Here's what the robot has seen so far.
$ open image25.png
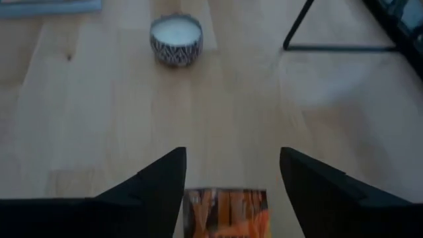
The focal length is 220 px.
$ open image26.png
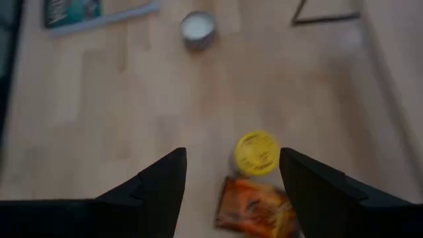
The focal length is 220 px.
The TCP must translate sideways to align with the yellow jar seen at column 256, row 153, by 0.04 metres right.
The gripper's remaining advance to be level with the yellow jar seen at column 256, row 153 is 0.11 metres.
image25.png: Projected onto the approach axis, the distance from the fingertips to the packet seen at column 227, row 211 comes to 0.04 metres.
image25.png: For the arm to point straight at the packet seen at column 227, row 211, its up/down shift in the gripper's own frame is 0.07 metres down.
